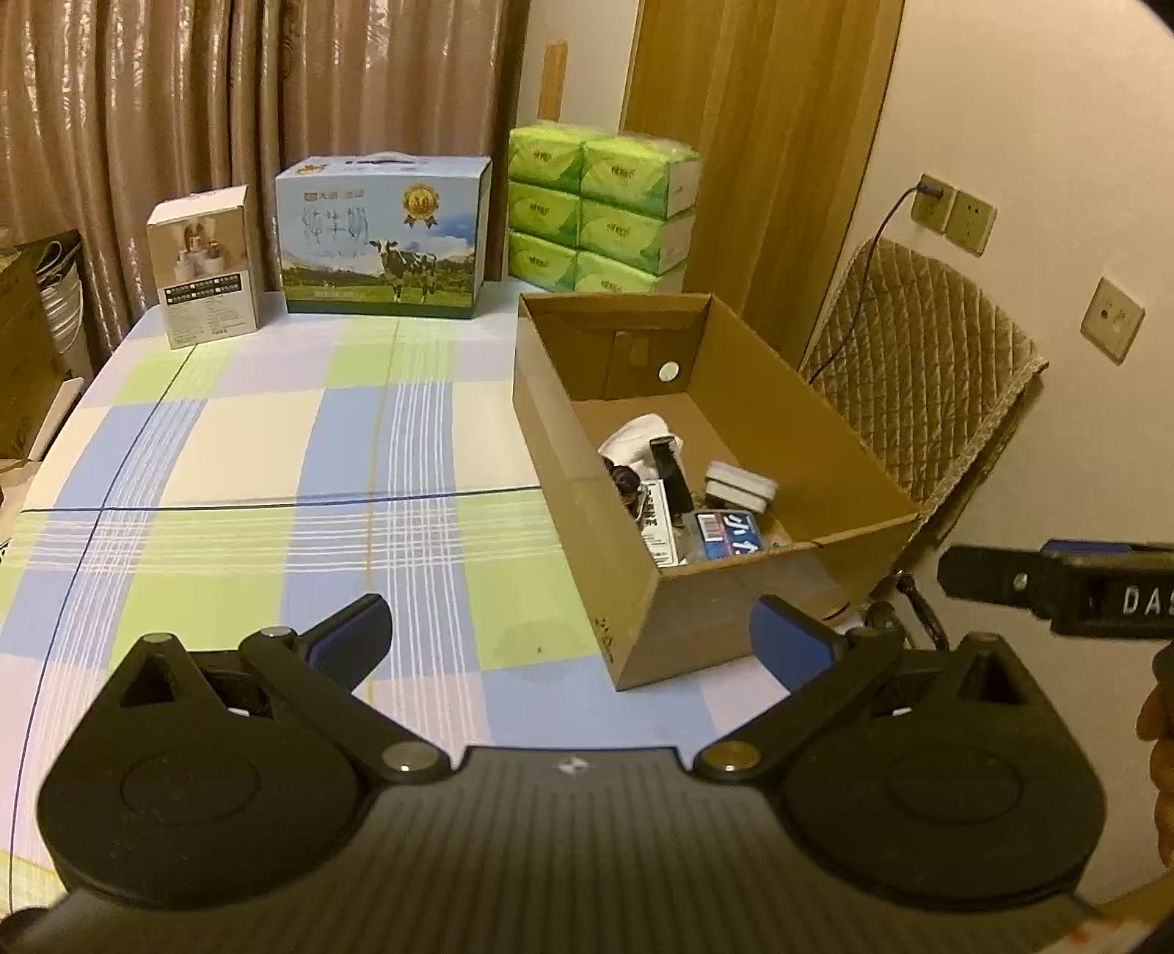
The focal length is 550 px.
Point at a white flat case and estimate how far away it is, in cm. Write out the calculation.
Position in the image: (740, 481)
Edge pixels: (705, 482), (776, 494)
Apparent span = sqrt((776 - 705)**2 + (494 - 482)**2) = 72 px
True span ~ 6.2 cm
Depth = focal length * true span / apparent span = 550 * 6.2 / 72 = 47.4 cm
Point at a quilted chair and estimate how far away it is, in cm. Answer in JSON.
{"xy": [925, 382], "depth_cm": 72.1}
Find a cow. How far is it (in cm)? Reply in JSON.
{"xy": [396, 266], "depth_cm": 64.8}
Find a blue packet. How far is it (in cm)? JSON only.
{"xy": [723, 540], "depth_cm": 38.4}
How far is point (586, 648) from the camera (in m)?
0.373
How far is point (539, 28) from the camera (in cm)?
101.9
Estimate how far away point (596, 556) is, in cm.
35.4
